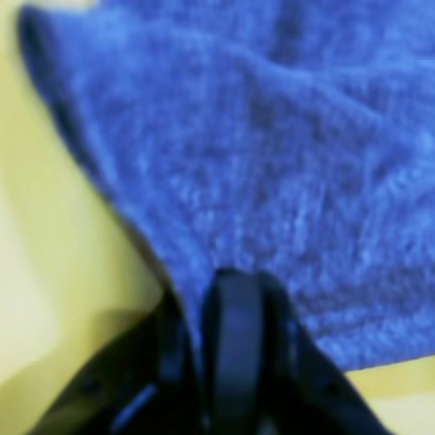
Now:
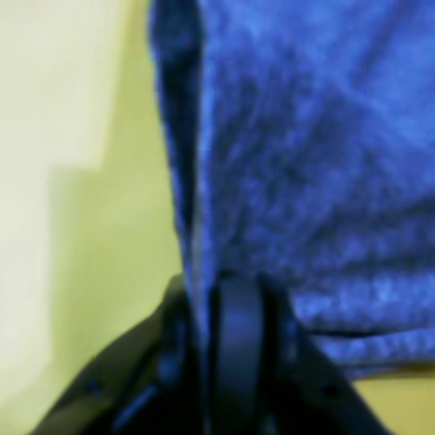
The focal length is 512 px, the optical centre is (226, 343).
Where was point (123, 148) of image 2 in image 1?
out of view
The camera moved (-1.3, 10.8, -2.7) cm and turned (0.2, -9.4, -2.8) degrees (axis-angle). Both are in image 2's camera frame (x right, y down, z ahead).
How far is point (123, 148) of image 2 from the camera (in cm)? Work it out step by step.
Same point in image 1: out of view, so can't triangulate
Depth by eye ≈ 14.5 cm
